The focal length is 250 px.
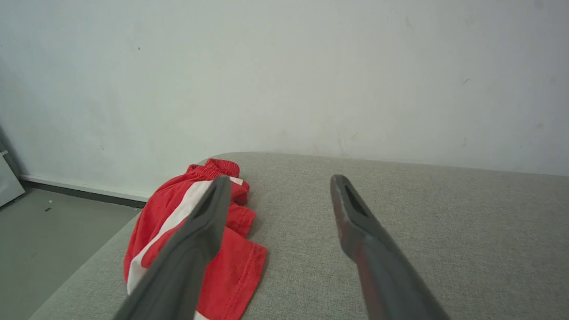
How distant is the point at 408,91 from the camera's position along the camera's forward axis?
1.482 feet

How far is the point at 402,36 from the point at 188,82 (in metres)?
0.46

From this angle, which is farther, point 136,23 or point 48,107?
point 48,107

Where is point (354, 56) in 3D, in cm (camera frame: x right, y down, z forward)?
(12.6, -18.5, 44.3)

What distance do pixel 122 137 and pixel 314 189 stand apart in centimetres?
66.7

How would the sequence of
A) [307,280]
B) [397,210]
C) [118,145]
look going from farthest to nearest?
[118,145] > [397,210] > [307,280]

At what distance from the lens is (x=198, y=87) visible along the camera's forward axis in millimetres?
584

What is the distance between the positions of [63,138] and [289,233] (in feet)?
3.13

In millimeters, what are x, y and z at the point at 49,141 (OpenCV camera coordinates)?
(-842, -66, 899)

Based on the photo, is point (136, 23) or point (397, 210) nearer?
point (397, 210)

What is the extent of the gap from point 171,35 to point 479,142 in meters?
0.66

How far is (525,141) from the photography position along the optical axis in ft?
1.47

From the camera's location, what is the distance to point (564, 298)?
0.20 meters

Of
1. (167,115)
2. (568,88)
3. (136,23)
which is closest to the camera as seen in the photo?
(568,88)

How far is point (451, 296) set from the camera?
0.735ft

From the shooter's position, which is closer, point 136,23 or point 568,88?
point 568,88

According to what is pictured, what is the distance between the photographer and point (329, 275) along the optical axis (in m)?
0.26

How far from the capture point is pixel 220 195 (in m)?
0.09

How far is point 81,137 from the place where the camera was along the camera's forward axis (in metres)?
0.83

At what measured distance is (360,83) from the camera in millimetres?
466

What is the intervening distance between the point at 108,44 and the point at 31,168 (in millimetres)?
823

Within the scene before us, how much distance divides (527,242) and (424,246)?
0.348 feet

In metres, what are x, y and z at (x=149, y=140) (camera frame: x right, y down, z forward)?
(-0.389, -0.056, 0.739)
